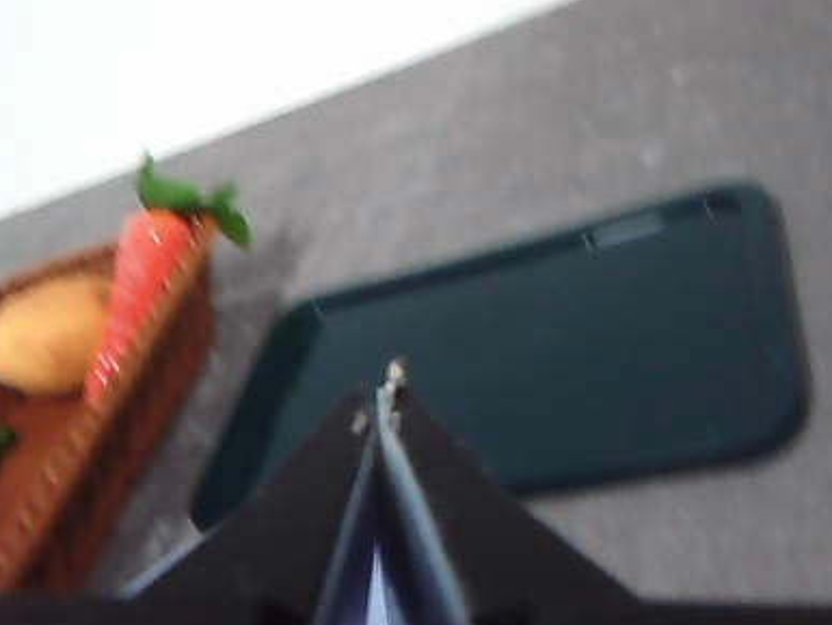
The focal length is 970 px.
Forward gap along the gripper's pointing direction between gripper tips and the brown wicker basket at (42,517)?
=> Close to 20.9 centimetres.
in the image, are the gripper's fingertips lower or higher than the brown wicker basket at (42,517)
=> The gripper's fingertips are higher in the image.
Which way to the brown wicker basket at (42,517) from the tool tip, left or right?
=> Left for the brown wicker basket at (42,517).
